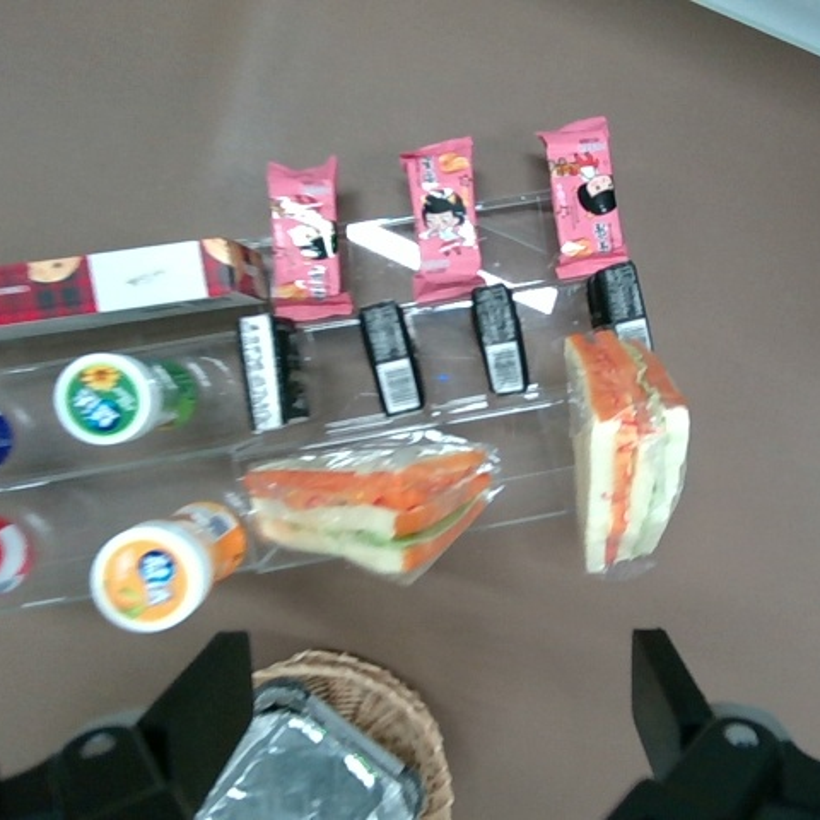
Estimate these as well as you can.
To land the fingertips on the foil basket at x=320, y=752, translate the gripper 13 centimeters left, 26 centimeters down and 33 centimeters forward.
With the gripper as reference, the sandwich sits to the right.
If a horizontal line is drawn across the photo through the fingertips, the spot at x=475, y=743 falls below it.
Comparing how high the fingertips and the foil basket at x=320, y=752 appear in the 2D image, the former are higher.
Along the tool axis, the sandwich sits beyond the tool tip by 18 centimeters.
